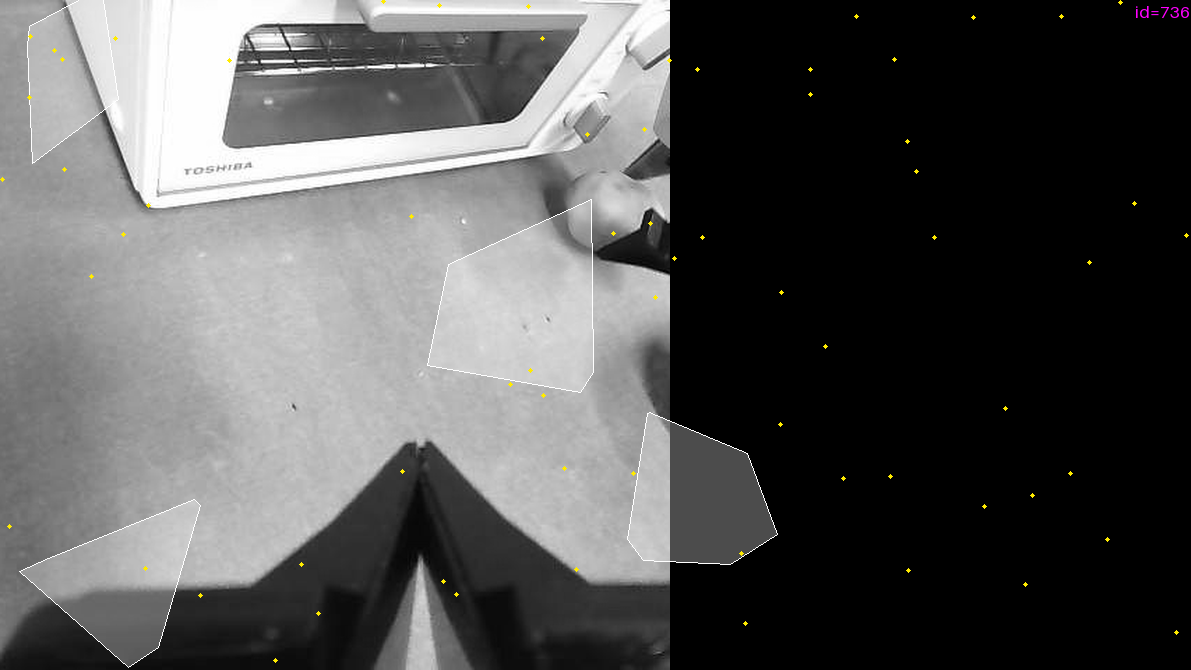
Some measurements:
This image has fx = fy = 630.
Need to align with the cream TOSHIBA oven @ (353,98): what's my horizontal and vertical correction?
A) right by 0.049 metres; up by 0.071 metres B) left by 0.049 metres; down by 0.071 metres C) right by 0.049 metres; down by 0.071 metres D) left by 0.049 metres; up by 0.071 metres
D)
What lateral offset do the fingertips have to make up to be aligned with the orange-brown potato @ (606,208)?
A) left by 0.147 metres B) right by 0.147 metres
B)
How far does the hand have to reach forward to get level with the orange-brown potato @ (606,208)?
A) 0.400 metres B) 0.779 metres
A)
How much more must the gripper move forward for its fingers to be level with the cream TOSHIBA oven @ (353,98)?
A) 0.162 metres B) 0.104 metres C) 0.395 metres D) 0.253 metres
C)
